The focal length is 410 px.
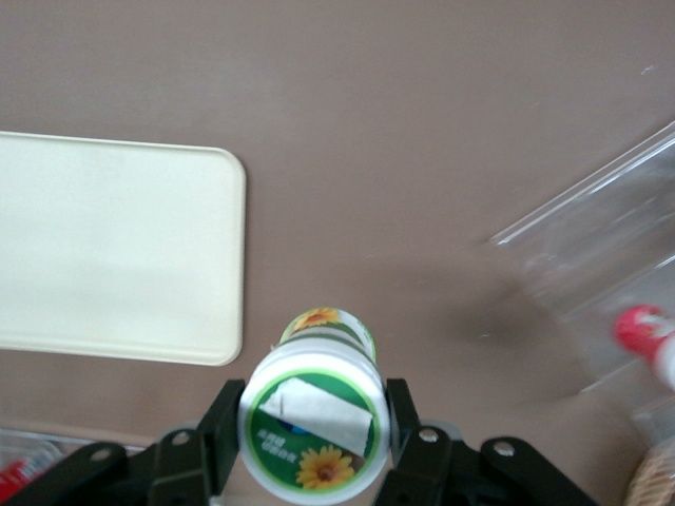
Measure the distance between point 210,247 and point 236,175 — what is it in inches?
3.65

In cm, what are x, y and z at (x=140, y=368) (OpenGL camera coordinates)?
(-26.3, -15.0, -52.7)

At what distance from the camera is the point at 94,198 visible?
484mm

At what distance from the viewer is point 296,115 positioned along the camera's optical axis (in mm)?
462

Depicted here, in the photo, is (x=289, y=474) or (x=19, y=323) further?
(x=19, y=323)

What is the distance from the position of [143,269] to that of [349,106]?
1.035 feet

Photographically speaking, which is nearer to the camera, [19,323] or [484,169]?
[484,169]

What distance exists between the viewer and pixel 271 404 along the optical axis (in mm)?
133

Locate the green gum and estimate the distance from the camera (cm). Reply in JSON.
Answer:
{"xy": [314, 428], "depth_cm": 13.4}

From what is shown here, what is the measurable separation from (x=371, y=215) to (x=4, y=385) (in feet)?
1.75

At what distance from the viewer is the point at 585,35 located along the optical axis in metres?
0.44

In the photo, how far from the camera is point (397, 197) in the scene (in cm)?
47.7

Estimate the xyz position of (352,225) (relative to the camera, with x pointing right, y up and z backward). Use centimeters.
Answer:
(1.2, 3.4, -48.4)

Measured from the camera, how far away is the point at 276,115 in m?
0.46

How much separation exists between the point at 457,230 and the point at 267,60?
0.29m

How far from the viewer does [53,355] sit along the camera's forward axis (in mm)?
526

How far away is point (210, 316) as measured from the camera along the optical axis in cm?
50.7

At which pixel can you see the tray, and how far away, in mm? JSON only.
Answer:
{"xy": [116, 253], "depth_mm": 495}

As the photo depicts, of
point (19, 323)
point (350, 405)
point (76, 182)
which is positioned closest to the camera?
point (350, 405)
